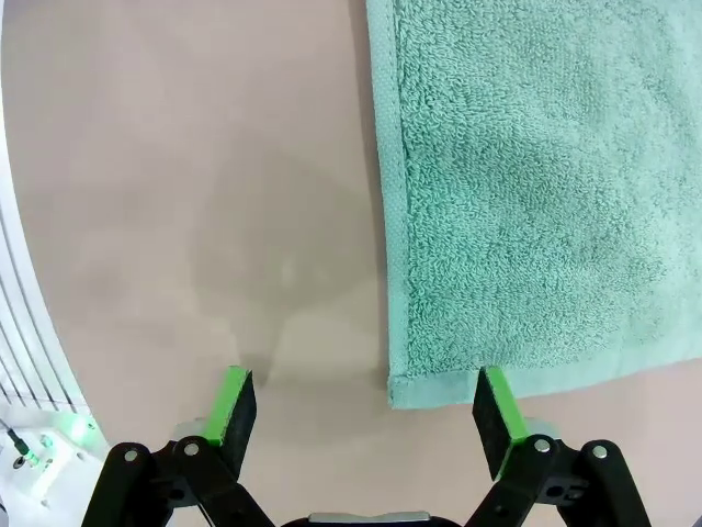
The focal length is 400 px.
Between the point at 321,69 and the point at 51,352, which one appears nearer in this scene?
the point at 321,69

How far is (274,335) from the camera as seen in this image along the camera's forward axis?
0.466ft

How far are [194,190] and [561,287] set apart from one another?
13.8 centimetres

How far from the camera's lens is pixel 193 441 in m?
0.090

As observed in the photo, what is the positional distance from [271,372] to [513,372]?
0.329ft

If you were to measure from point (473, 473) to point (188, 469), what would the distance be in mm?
154

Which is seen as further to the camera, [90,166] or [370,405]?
[370,405]

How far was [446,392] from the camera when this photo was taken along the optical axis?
15.5 centimetres

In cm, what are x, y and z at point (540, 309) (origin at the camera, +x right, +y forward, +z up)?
(7.4, 14.2, -1.5)

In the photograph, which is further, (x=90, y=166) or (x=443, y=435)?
(x=443, y=435)

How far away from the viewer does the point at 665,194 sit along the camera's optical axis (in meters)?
0.126

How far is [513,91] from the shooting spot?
112 millimetres

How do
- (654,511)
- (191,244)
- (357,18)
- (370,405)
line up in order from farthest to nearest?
(654,511) → (370,405) → (191,244) → (357,18)

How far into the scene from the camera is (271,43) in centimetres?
10.4

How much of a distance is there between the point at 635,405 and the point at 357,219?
188mm

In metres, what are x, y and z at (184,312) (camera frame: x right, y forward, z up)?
(-0.062, 0.137, -0.016)

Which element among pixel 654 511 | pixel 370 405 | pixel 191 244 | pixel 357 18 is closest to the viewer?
pixel 357 18

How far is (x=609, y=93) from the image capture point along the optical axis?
111 mm

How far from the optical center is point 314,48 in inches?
4.15

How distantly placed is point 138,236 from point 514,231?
132 millimetres

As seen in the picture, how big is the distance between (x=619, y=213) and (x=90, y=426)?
1.526 feet

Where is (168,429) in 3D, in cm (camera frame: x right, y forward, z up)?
(-8.5, 16.0, -7.4)

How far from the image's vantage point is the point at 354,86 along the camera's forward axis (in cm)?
11.1
